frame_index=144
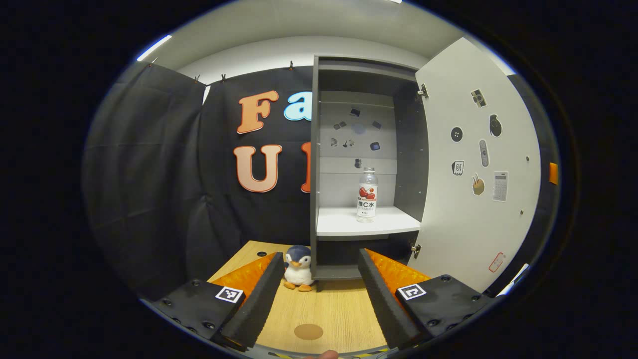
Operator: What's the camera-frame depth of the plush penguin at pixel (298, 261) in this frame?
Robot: 20.4 inches
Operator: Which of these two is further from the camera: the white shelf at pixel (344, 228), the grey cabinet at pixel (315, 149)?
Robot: the white shelf
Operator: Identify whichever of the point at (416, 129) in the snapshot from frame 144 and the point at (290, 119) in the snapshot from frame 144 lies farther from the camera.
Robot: the point at (290, 119) in the snapshot from frame 144
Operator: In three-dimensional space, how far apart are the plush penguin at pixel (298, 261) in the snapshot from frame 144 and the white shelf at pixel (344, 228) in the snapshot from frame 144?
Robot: 9.0 inches
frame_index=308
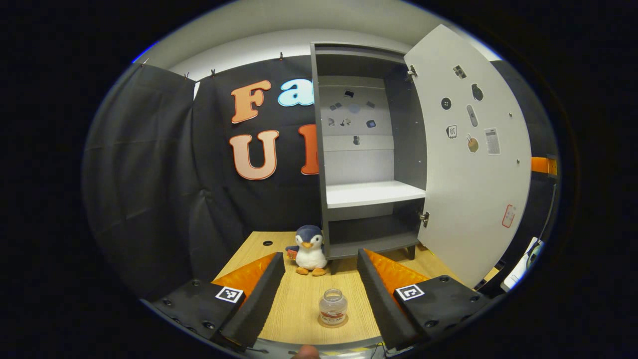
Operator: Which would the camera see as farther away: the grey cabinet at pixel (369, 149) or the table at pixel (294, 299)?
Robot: the grey cabinet
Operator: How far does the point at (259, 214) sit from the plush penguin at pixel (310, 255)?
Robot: 22.6 inches
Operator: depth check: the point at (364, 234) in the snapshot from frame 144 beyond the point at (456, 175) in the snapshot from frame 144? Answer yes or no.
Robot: yes
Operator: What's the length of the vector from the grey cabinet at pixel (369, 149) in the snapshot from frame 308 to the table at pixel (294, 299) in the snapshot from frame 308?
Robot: 30.5 inches
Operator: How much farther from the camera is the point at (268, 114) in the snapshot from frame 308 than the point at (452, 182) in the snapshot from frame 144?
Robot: 22.2 inches
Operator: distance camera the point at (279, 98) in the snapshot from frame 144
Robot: 35.2 inches
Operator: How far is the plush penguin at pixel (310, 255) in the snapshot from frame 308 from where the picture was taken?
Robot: 21.8 inches
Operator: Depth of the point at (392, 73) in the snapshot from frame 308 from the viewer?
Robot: 21.4 inches
